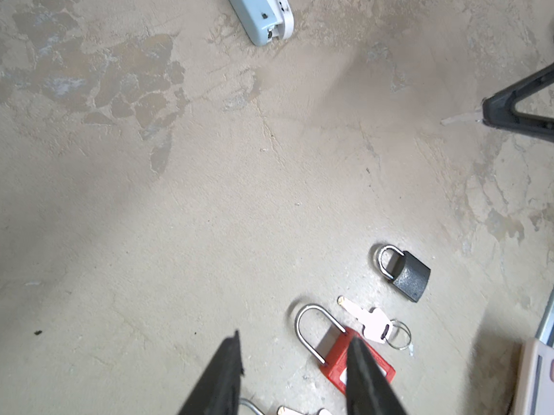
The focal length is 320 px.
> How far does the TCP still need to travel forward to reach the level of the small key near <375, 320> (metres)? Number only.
0.133
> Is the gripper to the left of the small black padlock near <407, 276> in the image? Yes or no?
yes
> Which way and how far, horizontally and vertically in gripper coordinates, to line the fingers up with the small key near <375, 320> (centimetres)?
right 7.2, then down 14.4
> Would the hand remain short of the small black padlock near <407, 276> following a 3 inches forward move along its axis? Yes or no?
yes
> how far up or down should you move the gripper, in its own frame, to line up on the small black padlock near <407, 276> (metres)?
down 0.115
